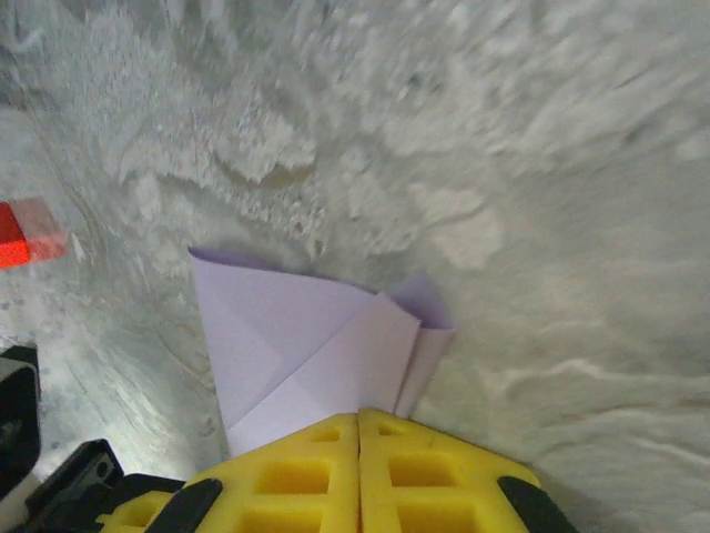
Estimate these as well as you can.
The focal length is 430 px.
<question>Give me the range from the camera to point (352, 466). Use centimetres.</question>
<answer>about 6.7 centimetres</answer>
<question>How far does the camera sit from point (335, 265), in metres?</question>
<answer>about 0.089 metres</answer>
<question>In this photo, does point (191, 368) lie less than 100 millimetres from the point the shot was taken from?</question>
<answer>no</answer>
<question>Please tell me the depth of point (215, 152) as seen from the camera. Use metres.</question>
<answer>about 0.110 metres</answer>
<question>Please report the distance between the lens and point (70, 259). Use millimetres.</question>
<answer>about 274 millimetres</answer>
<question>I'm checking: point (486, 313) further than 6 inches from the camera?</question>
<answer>no</answer>
